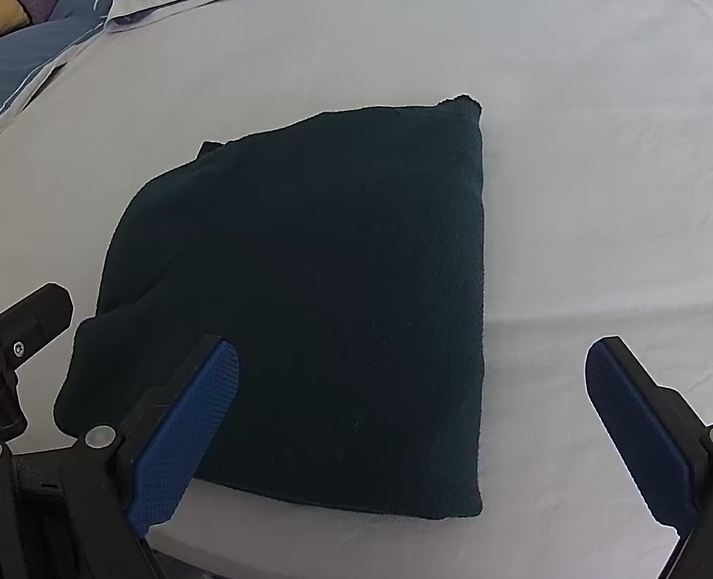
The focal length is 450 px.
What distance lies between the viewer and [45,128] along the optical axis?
0.679 m

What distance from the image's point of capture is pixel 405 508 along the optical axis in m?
0.237

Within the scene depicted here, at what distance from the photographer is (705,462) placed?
62mm

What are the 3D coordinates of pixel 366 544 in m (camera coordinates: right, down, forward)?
(0.001, 0.159, 0.252)

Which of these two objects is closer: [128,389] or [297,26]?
[128,389]

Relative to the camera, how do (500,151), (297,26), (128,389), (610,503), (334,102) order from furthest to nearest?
(297,26), (334,102), (500,151), (128,389), (610,503)

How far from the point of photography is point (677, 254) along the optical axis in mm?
320

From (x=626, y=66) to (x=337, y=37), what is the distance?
1.427 feet

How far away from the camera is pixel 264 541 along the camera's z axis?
263mm

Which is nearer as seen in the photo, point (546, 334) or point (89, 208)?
point (546, 334)

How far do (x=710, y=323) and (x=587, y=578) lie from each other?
8.44 inches

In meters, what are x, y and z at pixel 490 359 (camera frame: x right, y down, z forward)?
(0.091, 0.050, 0.307)

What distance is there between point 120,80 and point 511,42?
690mm

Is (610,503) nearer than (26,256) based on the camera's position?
Yes

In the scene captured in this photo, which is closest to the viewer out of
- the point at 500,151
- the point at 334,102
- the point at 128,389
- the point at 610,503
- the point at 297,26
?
the point at 610,503

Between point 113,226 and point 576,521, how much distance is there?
0.528 metres

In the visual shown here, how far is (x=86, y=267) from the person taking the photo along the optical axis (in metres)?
0.450

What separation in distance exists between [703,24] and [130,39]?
1152mm

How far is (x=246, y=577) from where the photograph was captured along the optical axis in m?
0.258

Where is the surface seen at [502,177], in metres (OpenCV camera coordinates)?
(0.136, -0.103, 0.402)

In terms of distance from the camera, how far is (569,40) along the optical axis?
1.745 ft

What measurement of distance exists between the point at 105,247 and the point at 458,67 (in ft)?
1.596

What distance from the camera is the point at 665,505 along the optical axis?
6.9cm
